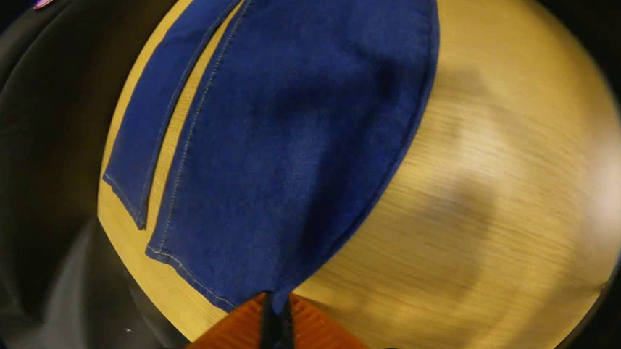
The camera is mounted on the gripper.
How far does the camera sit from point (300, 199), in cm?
Depth: 13.7 centimeters.

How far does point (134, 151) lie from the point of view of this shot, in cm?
I'd say 25.2 centimeters.

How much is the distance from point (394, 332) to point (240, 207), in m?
0.142 meters or so.

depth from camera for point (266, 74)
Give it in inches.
Maybe 6.1 inches.

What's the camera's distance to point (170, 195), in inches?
I'd estimate 7.7 inches.

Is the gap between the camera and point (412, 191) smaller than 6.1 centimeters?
no

